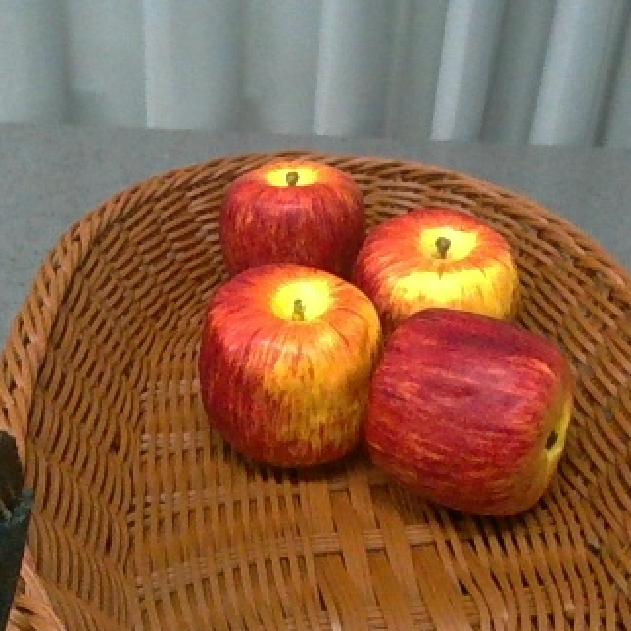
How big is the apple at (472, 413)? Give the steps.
Real span ≈ 6.7 cm
Endpoints: (371, 386), (566, 439)
Apparent span = sqrt((566 - 371)^2 + (439 - 386)^2) = 202 px
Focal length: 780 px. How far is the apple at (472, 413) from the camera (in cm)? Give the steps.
Depth = focal length * real span / apparent span = 780 * 6.7 / 202 = 25.9 cm
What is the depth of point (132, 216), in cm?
37.3
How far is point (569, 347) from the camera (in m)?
0.324
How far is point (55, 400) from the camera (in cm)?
26.2
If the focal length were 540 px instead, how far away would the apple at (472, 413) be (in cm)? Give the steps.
Depth = focal length * real span / apparent span = 540 * 6.7 / 202 = 17.9 cm
